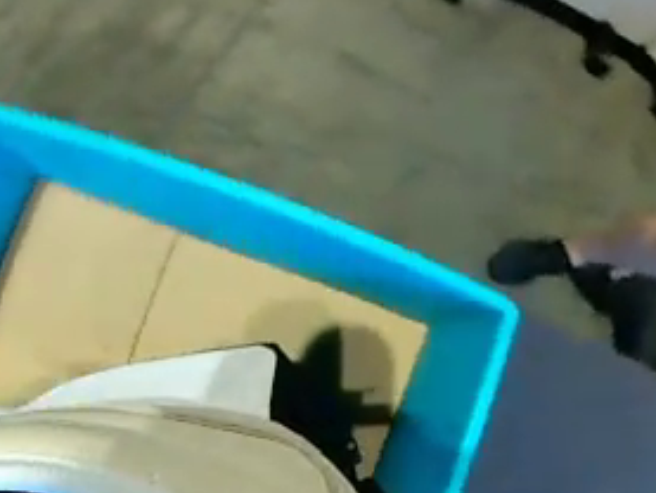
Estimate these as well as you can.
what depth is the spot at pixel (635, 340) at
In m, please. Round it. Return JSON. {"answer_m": 1.26}
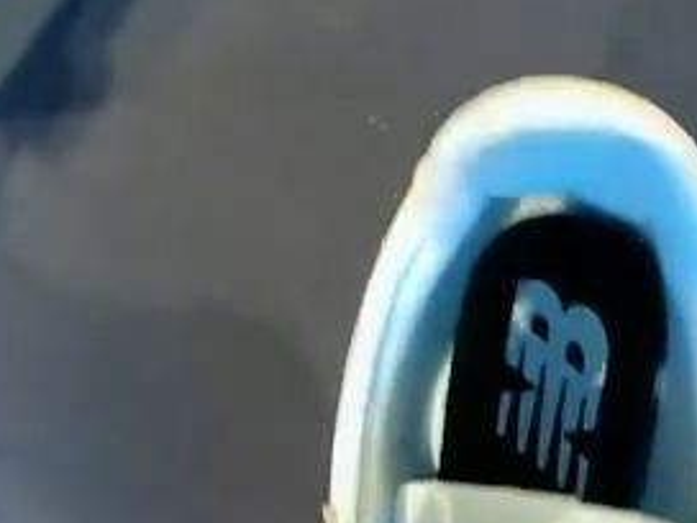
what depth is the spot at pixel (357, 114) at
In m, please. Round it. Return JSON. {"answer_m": 0.22}
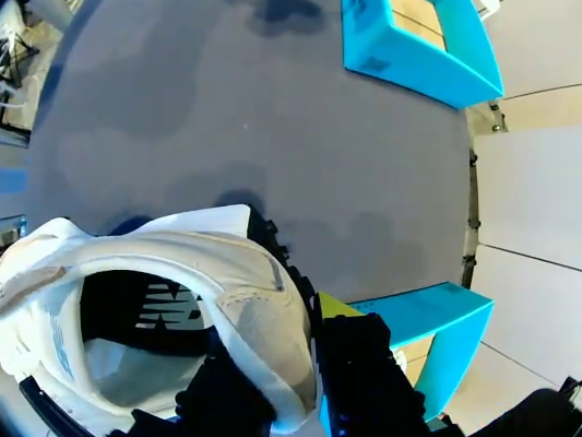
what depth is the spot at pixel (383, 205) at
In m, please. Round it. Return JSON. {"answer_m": 0.37}
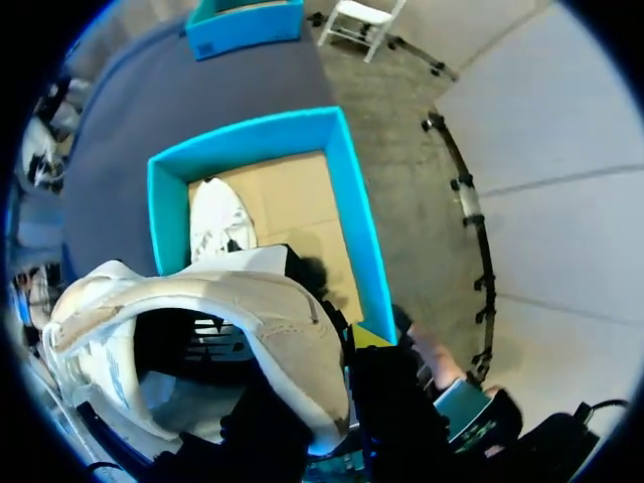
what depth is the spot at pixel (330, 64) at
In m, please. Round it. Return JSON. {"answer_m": 1.17}
